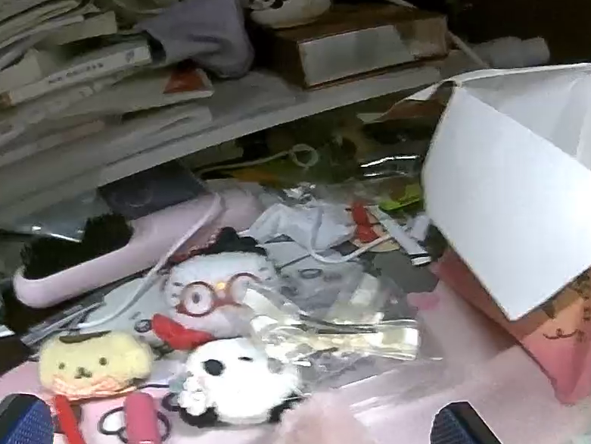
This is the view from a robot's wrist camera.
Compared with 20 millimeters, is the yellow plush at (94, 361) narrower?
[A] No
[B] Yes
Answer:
[A]
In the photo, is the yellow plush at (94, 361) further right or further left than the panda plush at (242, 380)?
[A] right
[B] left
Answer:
[B]
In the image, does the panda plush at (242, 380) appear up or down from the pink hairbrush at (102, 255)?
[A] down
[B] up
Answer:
[A]
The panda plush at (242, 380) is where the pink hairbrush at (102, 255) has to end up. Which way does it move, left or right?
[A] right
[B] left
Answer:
[A]
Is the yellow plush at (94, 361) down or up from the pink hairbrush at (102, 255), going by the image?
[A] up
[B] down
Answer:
[B]
